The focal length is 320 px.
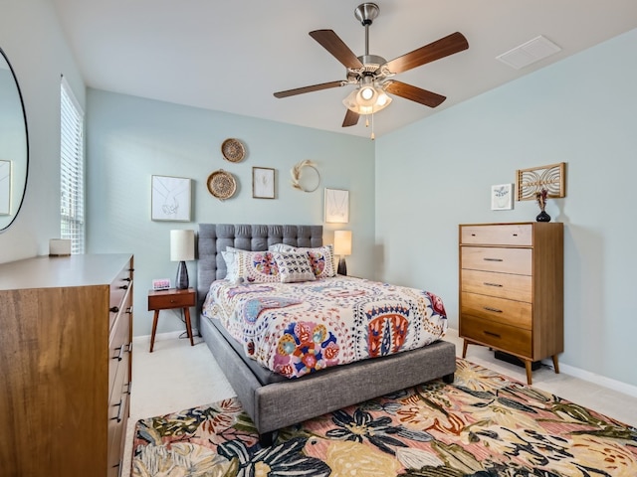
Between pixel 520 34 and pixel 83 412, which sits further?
pixel 520 34

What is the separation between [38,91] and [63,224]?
3.91 ft

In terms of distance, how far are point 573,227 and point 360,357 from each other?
2247 mm

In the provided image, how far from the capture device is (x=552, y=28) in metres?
2.38

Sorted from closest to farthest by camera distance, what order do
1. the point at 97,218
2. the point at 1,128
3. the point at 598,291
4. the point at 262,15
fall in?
the point at 1,128 → the point at 262,15 → the point at 598,291 → the point at 97,218

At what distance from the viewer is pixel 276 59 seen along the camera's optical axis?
110 inches

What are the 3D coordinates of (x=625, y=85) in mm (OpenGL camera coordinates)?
(2406, 1197, -2477)

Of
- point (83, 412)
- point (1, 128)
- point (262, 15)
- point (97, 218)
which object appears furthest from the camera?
point (97, 218)

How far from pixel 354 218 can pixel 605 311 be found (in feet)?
10.2

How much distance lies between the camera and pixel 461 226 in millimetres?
3223

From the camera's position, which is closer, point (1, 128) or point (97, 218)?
point (1, 128)

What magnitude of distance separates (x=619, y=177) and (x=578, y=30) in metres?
1.18

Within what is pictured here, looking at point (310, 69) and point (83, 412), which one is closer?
point (83, 412)

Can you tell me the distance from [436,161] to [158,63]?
328 centimetres

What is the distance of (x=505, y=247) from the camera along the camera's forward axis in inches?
111

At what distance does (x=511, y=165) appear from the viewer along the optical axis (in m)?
3.26

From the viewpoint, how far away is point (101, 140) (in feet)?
11.3

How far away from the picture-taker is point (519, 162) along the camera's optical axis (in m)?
3.18

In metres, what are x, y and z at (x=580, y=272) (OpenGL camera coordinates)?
(2.29, -0.30, -2.76)

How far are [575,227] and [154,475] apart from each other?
357cm

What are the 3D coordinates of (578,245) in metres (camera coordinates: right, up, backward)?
(2.27, -0.07, -2.76)

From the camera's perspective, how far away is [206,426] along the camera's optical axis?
80.3 inches

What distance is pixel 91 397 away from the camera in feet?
2.74
